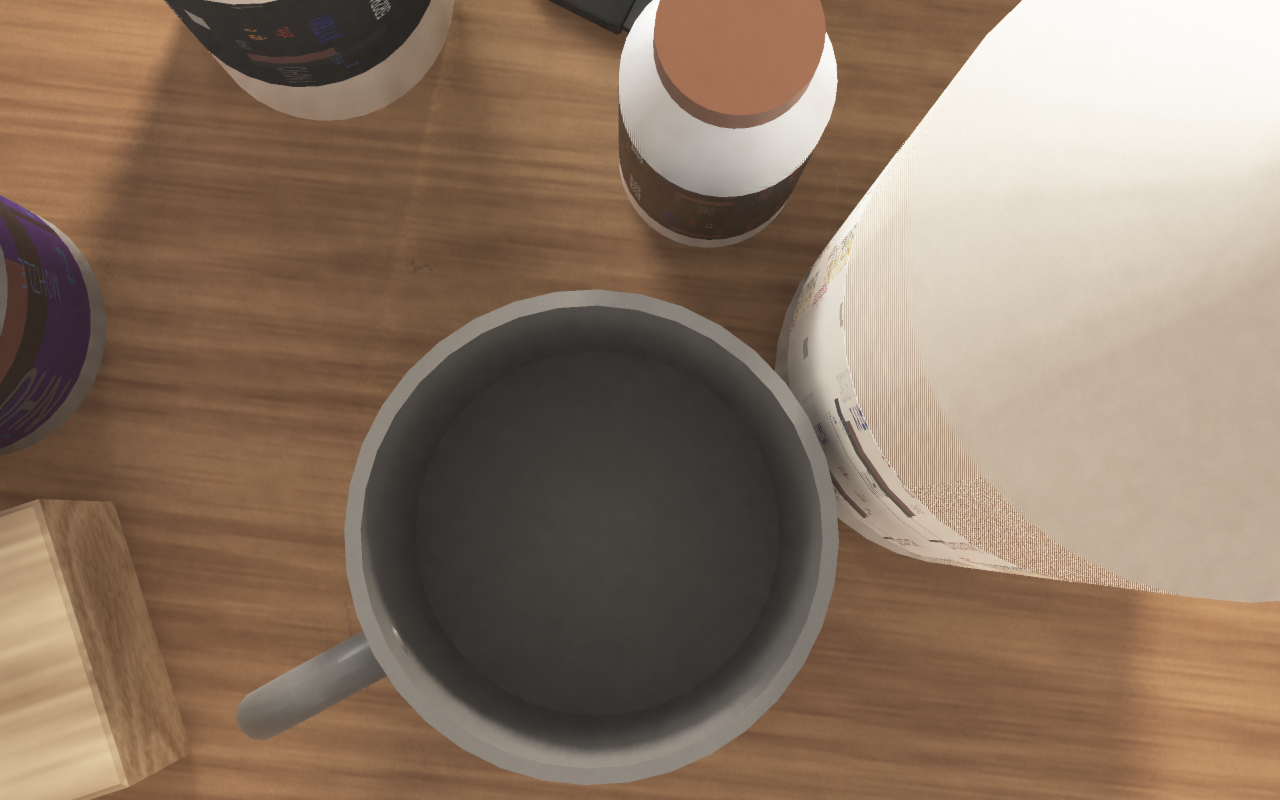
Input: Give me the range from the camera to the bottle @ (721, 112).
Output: 0.375 metres.
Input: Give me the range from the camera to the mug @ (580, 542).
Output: 0.500 metres.
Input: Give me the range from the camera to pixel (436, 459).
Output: 0.501 metres.
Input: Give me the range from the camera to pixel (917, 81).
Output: 0.511 metres.
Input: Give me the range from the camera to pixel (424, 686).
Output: 0.402 metres.
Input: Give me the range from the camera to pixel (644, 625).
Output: 0.500 metres.
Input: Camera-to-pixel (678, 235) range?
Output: 0.497 metres.
